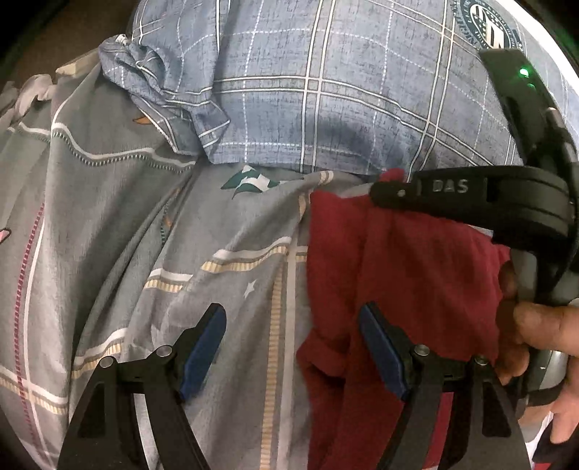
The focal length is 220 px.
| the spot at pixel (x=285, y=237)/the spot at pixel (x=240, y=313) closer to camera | spot at pixel (x=240, y=313) |
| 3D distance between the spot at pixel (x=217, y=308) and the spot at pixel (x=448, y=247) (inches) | 6.1 |
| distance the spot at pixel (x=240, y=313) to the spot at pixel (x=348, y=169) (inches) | 7.9 |
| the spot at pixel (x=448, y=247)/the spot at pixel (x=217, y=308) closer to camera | spot at pixel (x=217, y=308) |
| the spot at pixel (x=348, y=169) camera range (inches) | 9.9 |
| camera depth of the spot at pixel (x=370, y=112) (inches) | 8.0 |
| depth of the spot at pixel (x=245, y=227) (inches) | 6.2 |
